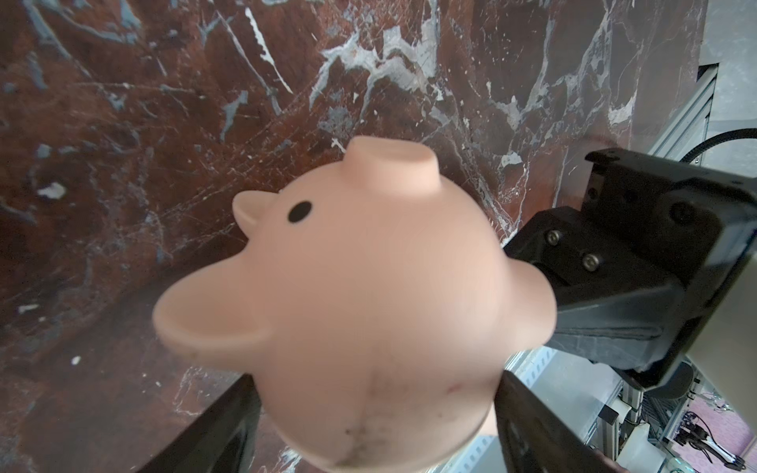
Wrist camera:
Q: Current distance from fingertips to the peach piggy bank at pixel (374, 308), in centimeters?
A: ~4.8 cm.
